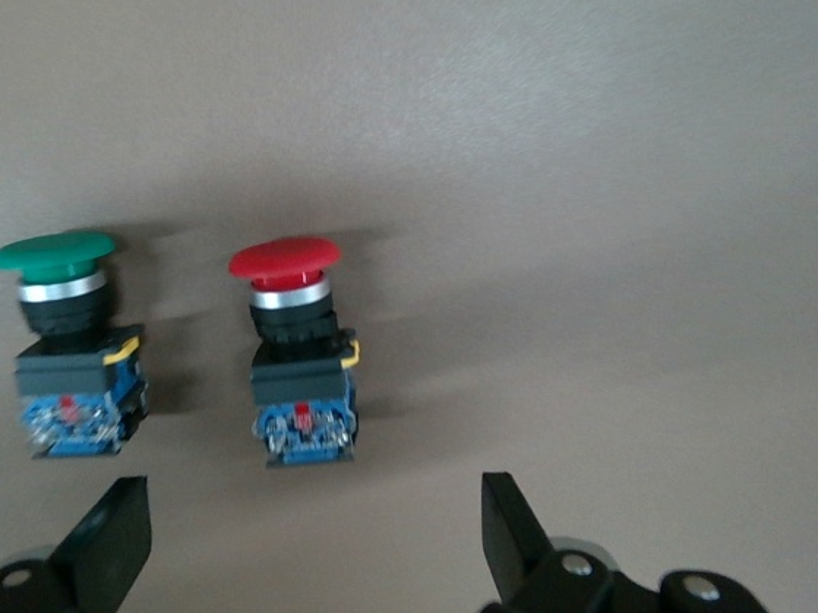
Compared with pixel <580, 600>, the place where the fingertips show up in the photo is higher.
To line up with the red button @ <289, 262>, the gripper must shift left.
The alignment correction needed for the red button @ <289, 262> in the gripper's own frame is 1.1 cm to the left and 6.1 cm up.
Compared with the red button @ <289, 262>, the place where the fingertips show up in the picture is lower.
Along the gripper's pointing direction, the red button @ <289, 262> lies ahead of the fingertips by 3.8 cm.
